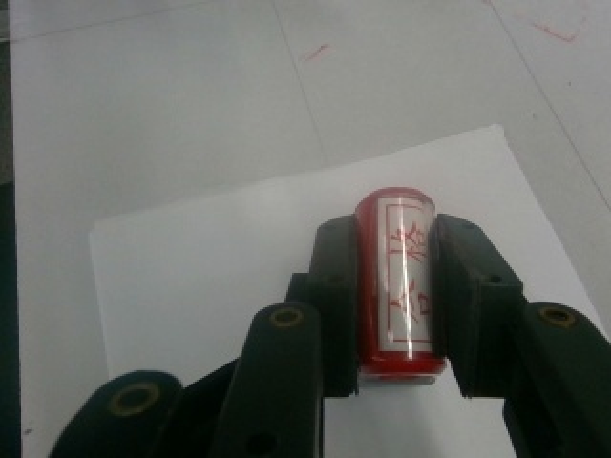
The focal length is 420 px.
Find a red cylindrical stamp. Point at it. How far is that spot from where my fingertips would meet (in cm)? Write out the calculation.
Where the fingertips would meet: at (391, 252), depth ~ 11.2 cm
Red cylindrical stamp: at (396, 210), depth ~ 9.5 cm
Forward = object depth - fingertip depth = 9.5 - 11.2 = -1.7 cm
Right of the fingertips ~ 0.0 cm
Down from the fingertips ~ -1.1 cm
Straight-line distance = sqrt(forward**2 + right**2 + down**2) = sqrt((-1.7)**2 + 0.0**2 + (-1.1)**2) = 2.0 cm
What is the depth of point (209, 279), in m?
0.133
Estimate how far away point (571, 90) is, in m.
0.167
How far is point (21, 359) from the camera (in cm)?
12.3
